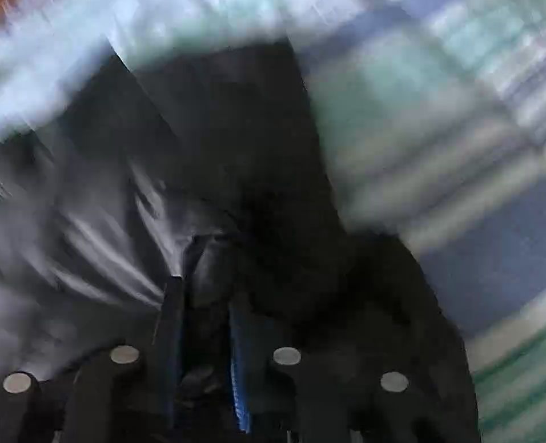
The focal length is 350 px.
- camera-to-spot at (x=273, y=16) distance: 29.1 cm.
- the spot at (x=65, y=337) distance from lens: 17.3 cm.
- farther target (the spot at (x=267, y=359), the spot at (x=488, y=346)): The spot at (x=488, y=346).
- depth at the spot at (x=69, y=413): 5.3 cm.
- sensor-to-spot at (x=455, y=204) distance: 15.8 cm.
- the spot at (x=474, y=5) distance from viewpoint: 21.6 cm.
